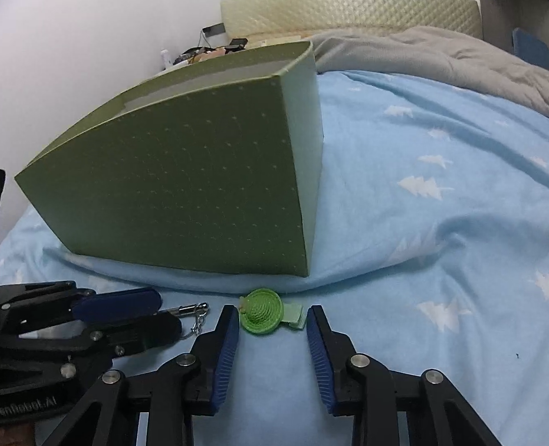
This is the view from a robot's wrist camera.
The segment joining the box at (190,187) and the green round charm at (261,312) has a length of 3 in.
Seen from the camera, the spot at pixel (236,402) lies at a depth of 4 in.
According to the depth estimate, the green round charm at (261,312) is 5 in from the camera.
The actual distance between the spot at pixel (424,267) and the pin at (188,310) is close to 5 in.
